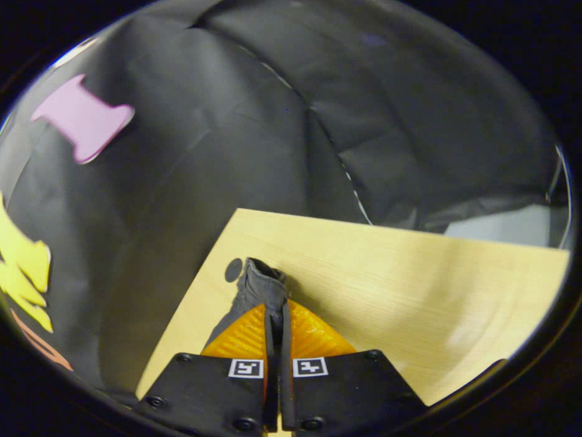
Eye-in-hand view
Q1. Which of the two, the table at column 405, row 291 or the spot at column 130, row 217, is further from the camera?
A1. spot at column 130, row 217

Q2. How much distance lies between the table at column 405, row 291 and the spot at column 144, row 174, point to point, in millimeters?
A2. 515

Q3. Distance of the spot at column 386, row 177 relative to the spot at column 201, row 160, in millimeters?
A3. 653

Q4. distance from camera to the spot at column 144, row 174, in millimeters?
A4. 350

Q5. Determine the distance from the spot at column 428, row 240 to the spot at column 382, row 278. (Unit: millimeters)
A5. 69

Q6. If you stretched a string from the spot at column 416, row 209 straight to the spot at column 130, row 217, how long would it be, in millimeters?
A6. 1016

